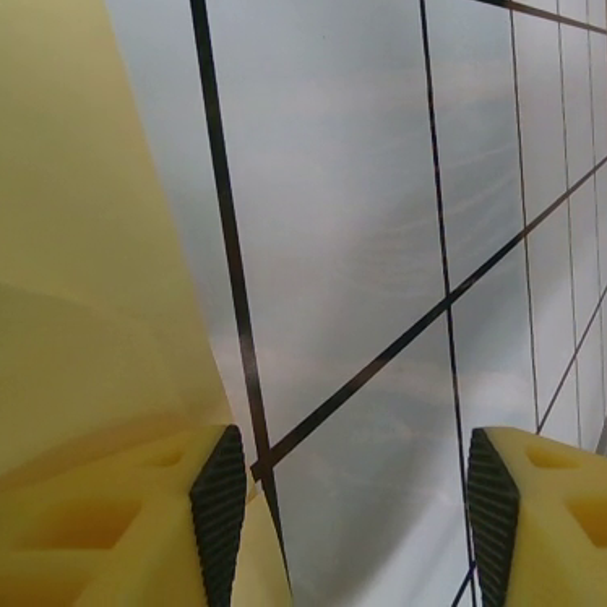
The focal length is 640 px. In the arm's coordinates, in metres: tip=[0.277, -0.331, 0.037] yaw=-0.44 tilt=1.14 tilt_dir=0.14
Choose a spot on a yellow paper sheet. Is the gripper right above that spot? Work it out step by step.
Yellow paper sheet: at (15, 315)
Going straight down, the gripper lands at: (205, 429)
Gap right in the picture ~ -0.034 m
Gap up in the picture ~ 0.021 m
Picture right, in the arm's axes = (cos(yaw), sin(yaw)) = (cos(-0.44), sin(-0.44)) = (0.905, -0.426)
Picture up, in the arm's axes = (-sin(yaw), cos(yaw)) = (0.426, 0.905)
Move = gap right * picture right + gap up * picture up = -0.034 * (0.905, -0.426) + 0.021 * (0.426, 0.905) = (-0.022, 0.033) m
Goal = tip + move = (0.277, -0.331) + (-0.022, 0.033) = (0.255, -0.298) m
Distance to move = sqrt((-0.022)**2 + 0.033**2) = 0.040 m
Lined up (within 0.02 m)? 0.040 >= 0.02, so no
